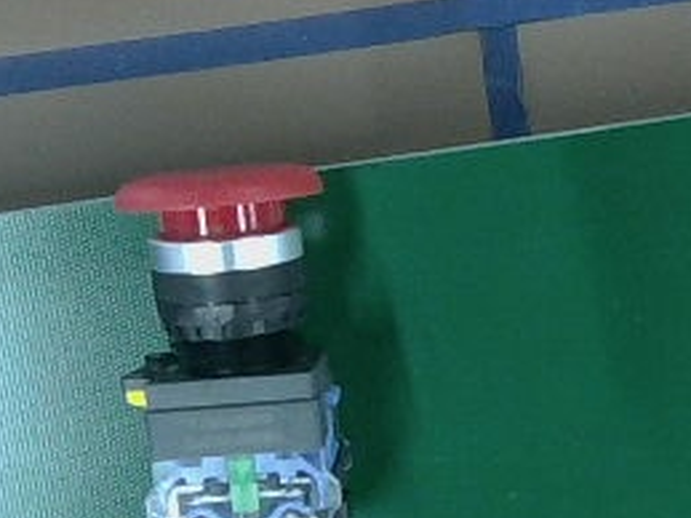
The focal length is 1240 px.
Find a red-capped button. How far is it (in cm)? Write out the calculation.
Pixel: (222, 204)
Opposite edges: (216, 170), (223, 239)
Span in the image = sqrt((223 - 216)^2 + (239 - 170)^2) = 69 px
True span: about 1.4 cm
Depth = focal length * true span / span in the image = 1240 * 1.4 / 69 = 25.2 cm
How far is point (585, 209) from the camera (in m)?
0.26
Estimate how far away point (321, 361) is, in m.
0.24
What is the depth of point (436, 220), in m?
0.26
